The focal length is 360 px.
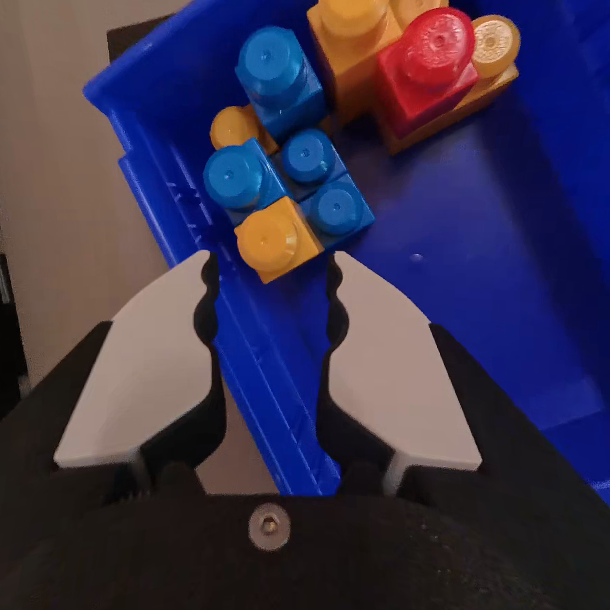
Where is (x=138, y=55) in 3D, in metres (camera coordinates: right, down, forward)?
(-0.071, -0.105, 0.137)

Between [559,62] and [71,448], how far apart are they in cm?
24.6

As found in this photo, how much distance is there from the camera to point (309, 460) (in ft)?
0.636

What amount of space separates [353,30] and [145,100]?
10.1 cm

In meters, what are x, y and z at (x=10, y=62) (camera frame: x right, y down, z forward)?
(-0.230, -0.189, 0.243)

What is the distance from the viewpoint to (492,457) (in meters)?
0.067

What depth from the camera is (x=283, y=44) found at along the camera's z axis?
0.442 ft

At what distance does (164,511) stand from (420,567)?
0.035 m

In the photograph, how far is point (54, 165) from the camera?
0.835ft

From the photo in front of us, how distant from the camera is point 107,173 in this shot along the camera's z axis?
251 mm

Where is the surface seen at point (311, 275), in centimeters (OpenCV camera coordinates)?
(0.2, -2.2, 24.8)

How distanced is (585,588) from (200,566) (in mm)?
51

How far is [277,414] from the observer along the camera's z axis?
0.600 ft

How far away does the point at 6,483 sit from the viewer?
55 millimetres

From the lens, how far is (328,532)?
0.051 meters

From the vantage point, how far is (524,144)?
0.218 m
